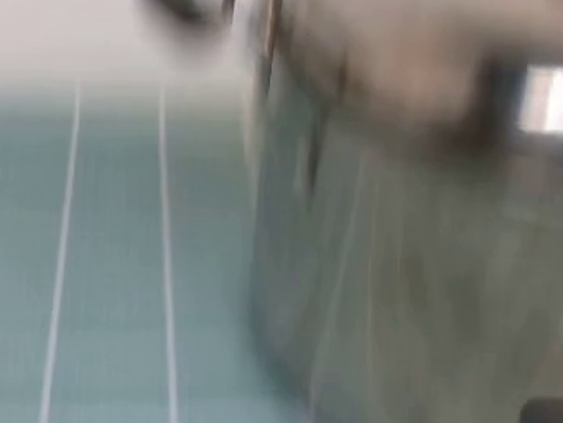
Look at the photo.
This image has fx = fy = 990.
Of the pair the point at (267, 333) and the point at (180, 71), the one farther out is the point at (180, 71).
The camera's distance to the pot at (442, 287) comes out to 0.328 m.
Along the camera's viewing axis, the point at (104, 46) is 0.618 m out.
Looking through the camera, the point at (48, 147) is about 0.549 m away.
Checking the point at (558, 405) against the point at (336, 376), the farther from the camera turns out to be the point at (336, 376).
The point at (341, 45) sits 0.335 m from the camera.
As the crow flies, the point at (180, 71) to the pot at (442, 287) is 0.344 m.
